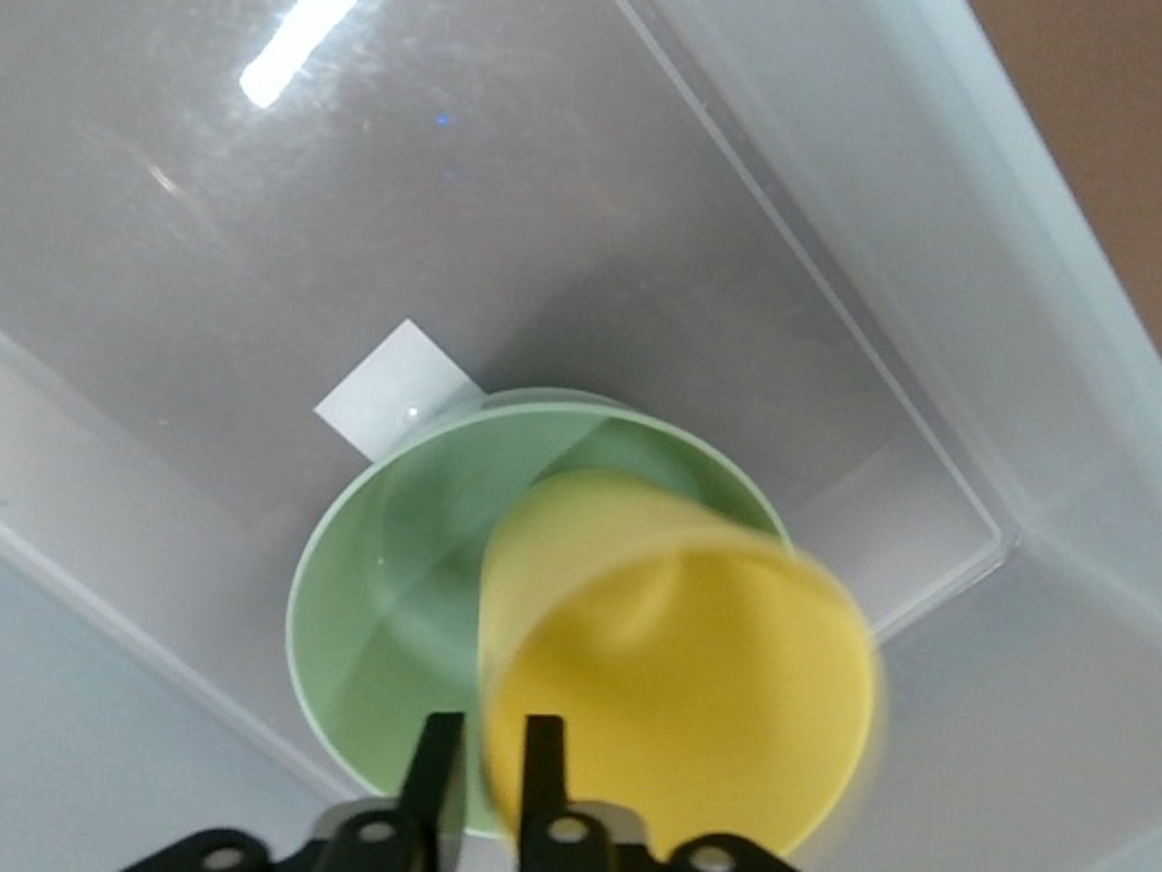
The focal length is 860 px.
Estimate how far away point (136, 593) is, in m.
0.238
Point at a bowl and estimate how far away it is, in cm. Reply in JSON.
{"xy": [389, 584], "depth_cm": 24.3}
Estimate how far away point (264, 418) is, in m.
0.223
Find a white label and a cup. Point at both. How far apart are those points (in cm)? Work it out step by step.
White label: pixel (398, 393), depth: about 22.3 cm
Cup: pixel (684, 677), depth: about 20.4 cm
Gap across the image: about 9.9 cm
Depth gap = 22.3 - 20.4 = 1.9 cm
Distance = sqrt(gap across the image^2 + depth gap^2) = sqrt(9.9^2 + 1.9^2) = 10.1 cm
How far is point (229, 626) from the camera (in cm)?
24.4
